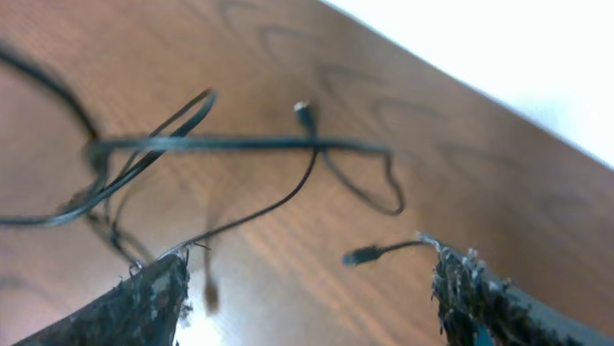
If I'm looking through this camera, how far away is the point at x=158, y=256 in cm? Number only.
37.3

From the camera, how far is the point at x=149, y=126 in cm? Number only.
42.5

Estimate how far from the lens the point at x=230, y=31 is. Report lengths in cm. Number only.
47.3

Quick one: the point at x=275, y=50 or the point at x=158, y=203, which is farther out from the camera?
point at x=275, y=50

